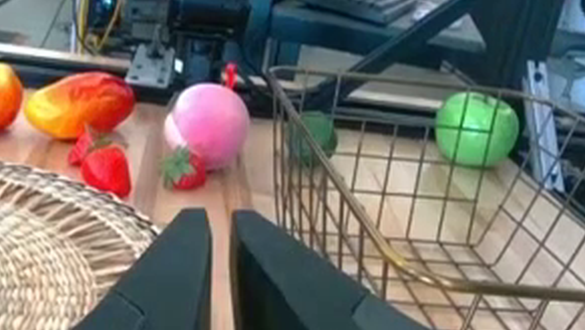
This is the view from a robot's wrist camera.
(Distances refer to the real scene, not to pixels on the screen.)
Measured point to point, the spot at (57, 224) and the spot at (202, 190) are 106mm apart.
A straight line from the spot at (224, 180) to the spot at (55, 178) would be 117mm long.
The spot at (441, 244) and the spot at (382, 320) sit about 381mm from each other.
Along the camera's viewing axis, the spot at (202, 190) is 435mm out.
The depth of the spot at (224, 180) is 454mm.
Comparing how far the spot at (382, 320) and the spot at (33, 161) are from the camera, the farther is the spot at (33, 161).
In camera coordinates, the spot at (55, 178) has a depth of 398mm.
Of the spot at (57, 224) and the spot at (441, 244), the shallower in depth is the spot at (57, 224).
